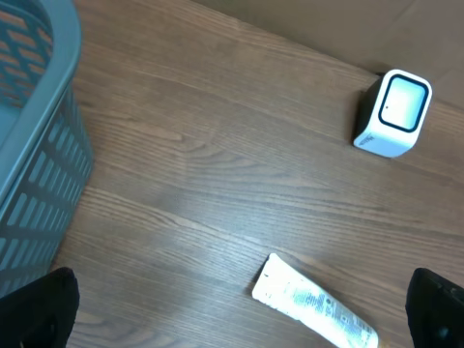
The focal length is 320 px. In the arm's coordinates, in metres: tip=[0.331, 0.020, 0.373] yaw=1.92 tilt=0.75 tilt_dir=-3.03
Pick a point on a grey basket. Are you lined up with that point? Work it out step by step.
Grey basket: pixel (9, 150)
Going straight down, the gripper lands at: (179, 265)
Gap right in the picture ~ -0.122 m
Gap up in the picture ~ 0.072 m
Picture right, in the arm's axes = (cos(yaw), sin(yaw)) = (cos(1.92), sin(1.92)) = (-0.342, 0.940)
Picture up, in the arm's axes = (-sin(yaw), cos(yaw)) = (-0.940, -0.342)
Move = gap right * picture right + gap up * picture up = -0.122 * (-0.342, 0.940) + 0.072 * (-0.940, -0.342) = (-0.026, -0.139) m
Goal = tip + move = (0.331, 0.020) + (-0.026, -0.139) = (0.305, -0.119) m
Length of the move = sqrt((-0.026)**2 + (-0.139)**2) = 0.141 m
Lined up (within 0.02 m)? 0.141 >= 0.02, so no
